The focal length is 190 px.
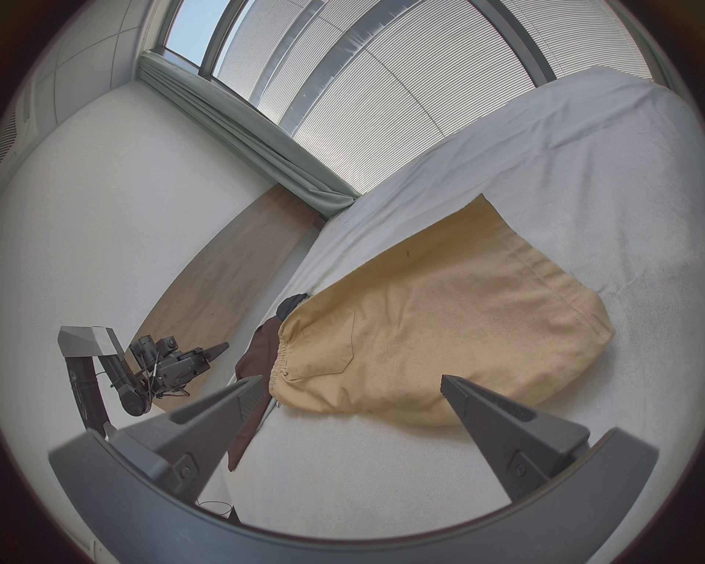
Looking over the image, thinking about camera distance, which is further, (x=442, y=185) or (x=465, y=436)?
(x=442, y=185)

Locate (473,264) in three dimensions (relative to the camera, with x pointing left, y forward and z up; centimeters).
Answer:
(-15.0, 20.9, 2.3)

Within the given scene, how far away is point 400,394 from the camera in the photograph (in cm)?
16.0

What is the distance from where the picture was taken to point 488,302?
6.73 inches

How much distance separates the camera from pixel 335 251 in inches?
27.88

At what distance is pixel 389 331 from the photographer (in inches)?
9.59

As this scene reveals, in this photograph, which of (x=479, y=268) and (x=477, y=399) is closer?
(x=477, y=399)

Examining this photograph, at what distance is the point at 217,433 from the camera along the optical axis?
4.9 centimetres

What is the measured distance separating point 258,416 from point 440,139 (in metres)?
1.370

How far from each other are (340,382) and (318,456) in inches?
4.29

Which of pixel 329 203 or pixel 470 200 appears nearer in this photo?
pixel 470 200

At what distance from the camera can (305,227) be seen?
4.166ft

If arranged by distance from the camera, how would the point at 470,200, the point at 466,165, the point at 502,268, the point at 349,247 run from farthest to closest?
1. the point at 349,247
2. the point at 466,165
3. the point at 470,200
4. the point at 502,268

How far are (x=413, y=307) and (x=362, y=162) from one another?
3.697 ft

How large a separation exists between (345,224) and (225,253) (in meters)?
0.661

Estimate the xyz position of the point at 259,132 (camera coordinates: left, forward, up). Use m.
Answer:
(0.572, 0.921, 0.929)

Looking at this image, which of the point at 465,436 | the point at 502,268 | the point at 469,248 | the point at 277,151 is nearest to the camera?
the point at 465,436

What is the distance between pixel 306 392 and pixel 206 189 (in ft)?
4.202

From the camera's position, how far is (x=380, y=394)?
0.179 metres

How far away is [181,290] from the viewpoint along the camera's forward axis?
72.4 centimetres

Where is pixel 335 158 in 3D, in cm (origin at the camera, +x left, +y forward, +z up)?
(10.2, 107.6, 78.6)

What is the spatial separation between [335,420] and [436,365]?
165 mm

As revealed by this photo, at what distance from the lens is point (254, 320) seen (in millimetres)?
911
